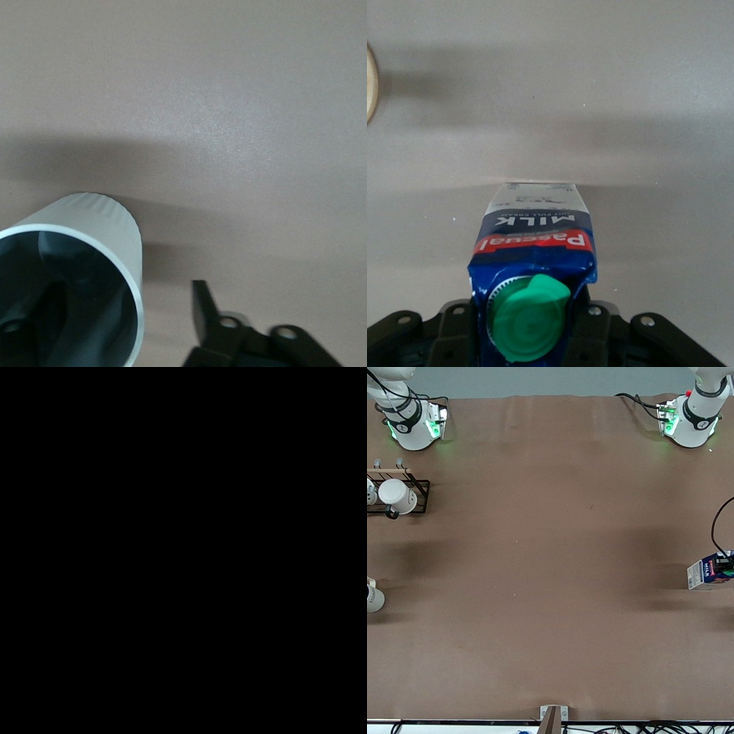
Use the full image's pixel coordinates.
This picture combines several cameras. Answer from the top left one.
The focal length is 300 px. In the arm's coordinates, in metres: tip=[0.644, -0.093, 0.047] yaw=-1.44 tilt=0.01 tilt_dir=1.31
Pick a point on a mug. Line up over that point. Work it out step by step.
Mug: pixel (97, 287)
Spot straight below the gripper: (128, 292)
Gap right in the picture: about -0.025 m
Gap up in the picture: about -0.018 m
Picture right, in the arm's axes = (cos(yaw), sin(yaw)) = (cos(-1.44), sin(-1.44)) = (0.130, -0.991)
Picture up, in the arm's axes = (-sin(yaw), cos(yaw)) = (0.991, 0.130)
Move = gap right * picture right + gap up * picture up = -0.025 * (0.130, -0.991) + (-0.018) * (0.991, 0.130) = (-0.021, 0.022) m
New position = tip + move = (0.644, -0.093) + (-0.021, 0.022) = (0.623, -0.071) m
Length of the move = sqrt((-0.021)^2 + 0.022^2) = 0.030 m
Lined up to begin with (within 0.02 m)? 0.030 >= 0.02, so no
